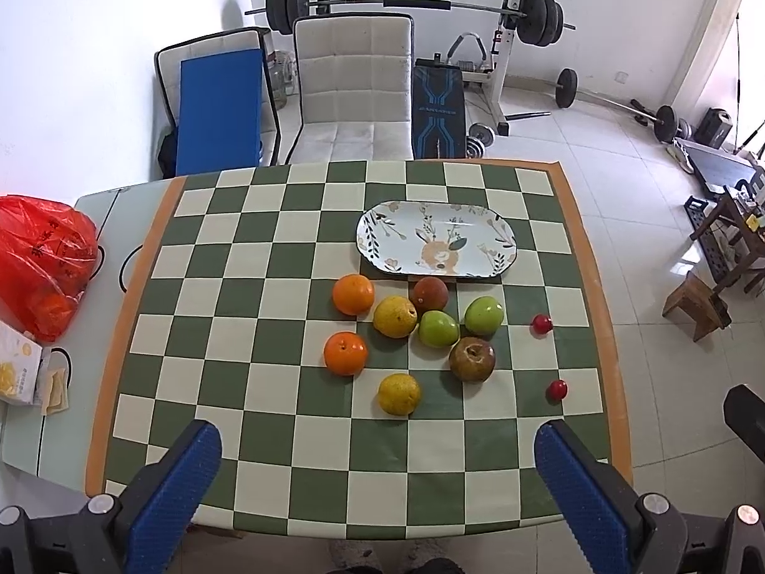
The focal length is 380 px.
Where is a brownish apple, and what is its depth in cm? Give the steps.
Pixel: (471, 359)
Edges: (472, 336), (472, 382)
Size in the image = 382 - 336 = 46 px
Physical size ≈ 6.3 cm
Depth = focal length * physical size / size in the image = 380 * 6.3 / 46 = 52.0 cm
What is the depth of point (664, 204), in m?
1.694
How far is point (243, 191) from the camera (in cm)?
70.9
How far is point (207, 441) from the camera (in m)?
0.104
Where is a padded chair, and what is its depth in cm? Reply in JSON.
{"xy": [352, 87], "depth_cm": 115.4}
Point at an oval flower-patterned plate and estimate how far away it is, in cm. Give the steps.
Pixel: (373, 236)
Edges: (356, 235), (516, 245)
Size in the image = sqrt((516 - 356)^2 + (245 - 235)^2) = 160 px
Physical size ≈ 27.3 cm
Depth = focal length * physical size / size in the image = 380 * 27.3 / 160 = 64.8 cm
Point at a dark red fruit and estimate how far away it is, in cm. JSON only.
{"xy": [430, 292], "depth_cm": 54.3}
